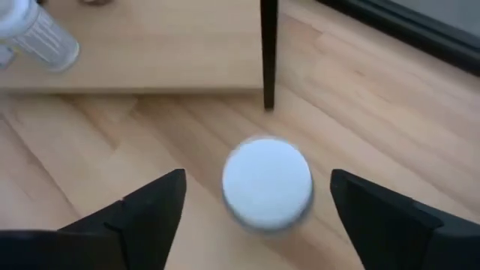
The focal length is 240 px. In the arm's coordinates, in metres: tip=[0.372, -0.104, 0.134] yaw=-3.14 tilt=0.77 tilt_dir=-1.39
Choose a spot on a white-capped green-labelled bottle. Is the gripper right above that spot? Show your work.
White-capped green-labelled bottle: at (267, 181)
Going straight down, the gripper lands at: (266, 189)
Error right in the image ≈ 0.001 m
Error up in the image ≈ 0.004 m
Image right, in the arm's axes = (cos(yaw), sin(yaw)) = (cos(-3.14), sin(-3.14)) = (-1.000, -0.002)
Image up, in the arm's axes = (-sin(yaw), cos(yaw)) = (0.002, -1.000)
Move = error right × image right + error up × image up = 0.001 × (-1.000, -0.002) + 0.004 × (0.002, -1.000) = (-0.001, -0.004) m
New position = tip + move = (0.372, -0.104) + (-0.001, -0.004) = (0.371, -0.108) m
Length of the move = √((-0.001)² + (-0.004)²) = 0.004 m
Lined up (within 0.02 m)? 0.004 < 0.02, so yes
